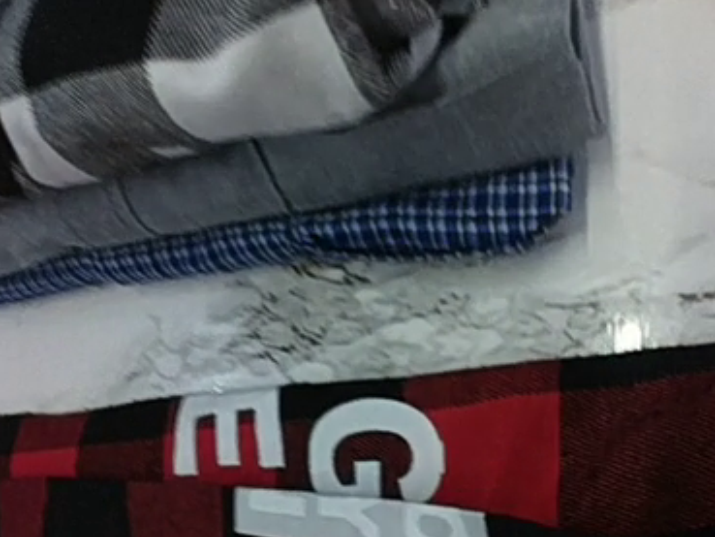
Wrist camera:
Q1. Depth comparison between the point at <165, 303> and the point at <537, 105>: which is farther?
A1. The point at <165, 303>

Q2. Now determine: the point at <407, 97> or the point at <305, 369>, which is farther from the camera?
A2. The point at <305, 369>

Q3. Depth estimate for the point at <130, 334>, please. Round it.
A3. Approx. 22 centimeters

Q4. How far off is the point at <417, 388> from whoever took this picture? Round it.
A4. Approx. 16 centimeters

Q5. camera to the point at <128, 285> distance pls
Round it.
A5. Approx. 23 centimeters

